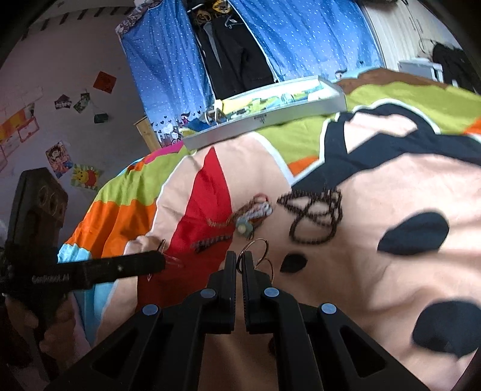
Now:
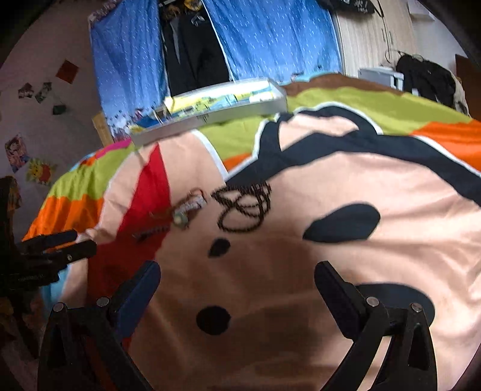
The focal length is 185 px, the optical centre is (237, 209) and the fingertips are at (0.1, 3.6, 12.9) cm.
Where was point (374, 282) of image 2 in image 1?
[446, 300]
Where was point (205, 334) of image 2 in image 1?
[276, 361]
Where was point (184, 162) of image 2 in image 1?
[244, 166]
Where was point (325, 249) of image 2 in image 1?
[400, 262]
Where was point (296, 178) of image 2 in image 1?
[367, 183]
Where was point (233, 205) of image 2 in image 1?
[304, 213]
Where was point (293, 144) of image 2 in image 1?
[359, 146]
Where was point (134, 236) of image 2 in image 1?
[192, 246]
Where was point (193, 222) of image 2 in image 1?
[258, 231]
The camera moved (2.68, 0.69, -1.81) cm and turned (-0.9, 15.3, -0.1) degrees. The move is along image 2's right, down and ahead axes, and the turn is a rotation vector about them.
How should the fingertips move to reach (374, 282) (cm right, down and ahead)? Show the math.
Same point in image 1: (446, 300)
Lens distortion: too large to triangulate
Depth by eye ≈ 11.3 cm
Right of the camera ≈ 11.3 cm
Down from the camera ≈ 6.0 cm
From the fingertips = (right, down, depth) - fingertips = (11.3, 6.0, 11.3) - (0.1, 3.6, 12.9) = (11.2, 2.4, -1.6) cm
Is that point where the fingertips would close? no
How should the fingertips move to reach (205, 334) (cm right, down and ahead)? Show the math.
Same point in image 1: (276, 361)
Lens distortion: too large to triangulate
Depth by eye ≈ 12.1 cm
Right of the camera ≈ -2.6 cm
Down from the camera ≈ 10.0 cm
From the fingertips = (right, down, depth) - fingertips = (-2.6, 10.0, 12.1) - (0.1, 3.6, 12.9) = (-2.7, 6.4, -0.8) cm
Is that point where the fingertips would close? no
